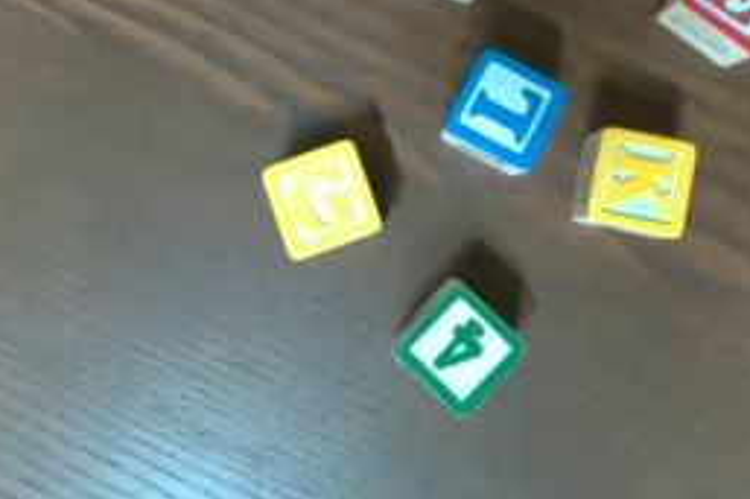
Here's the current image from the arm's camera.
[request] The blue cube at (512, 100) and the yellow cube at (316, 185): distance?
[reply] About 0.066 meters
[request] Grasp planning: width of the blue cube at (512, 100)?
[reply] About 0.031 meters
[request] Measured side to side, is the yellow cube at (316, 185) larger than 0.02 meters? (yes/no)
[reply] Yes
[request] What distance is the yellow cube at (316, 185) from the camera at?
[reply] About 0.294 meters
